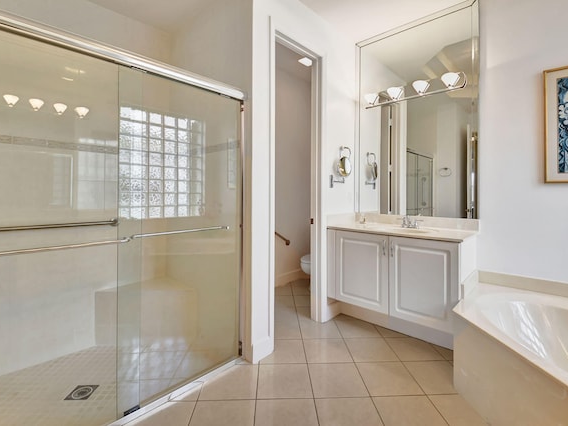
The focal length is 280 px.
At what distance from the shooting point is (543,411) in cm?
113

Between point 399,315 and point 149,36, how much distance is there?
3.24 meters

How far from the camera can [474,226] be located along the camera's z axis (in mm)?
2152

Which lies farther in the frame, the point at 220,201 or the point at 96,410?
the point at 220,201

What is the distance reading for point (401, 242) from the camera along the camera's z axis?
2.11 meters

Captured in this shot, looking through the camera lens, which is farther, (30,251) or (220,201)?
(220,201)

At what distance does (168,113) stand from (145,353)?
5.16 ft

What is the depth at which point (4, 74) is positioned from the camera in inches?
67.7

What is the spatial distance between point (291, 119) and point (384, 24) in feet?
5.03

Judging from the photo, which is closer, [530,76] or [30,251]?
[30,251]

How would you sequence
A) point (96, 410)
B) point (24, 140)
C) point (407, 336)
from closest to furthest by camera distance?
point (96, 410) < point (24, 140) < point (407, 336)

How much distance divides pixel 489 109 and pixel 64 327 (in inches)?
136

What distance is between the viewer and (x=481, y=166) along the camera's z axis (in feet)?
6.92

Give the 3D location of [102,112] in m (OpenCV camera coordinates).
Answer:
(-1.33, -0.74, 2.07)

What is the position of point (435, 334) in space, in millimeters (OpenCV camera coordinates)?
(1168, 935, 2133)

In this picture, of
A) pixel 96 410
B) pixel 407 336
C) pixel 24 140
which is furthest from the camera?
pixel 407 336

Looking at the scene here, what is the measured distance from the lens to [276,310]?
9.20 ft

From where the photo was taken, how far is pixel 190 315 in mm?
2050

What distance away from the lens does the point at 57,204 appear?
1.98 m

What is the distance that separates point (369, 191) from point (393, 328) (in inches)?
50.3

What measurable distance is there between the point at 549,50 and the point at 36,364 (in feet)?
13.0

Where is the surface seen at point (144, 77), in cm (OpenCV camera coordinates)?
(-82, -80, 166)

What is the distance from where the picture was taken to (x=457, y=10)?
2.20m
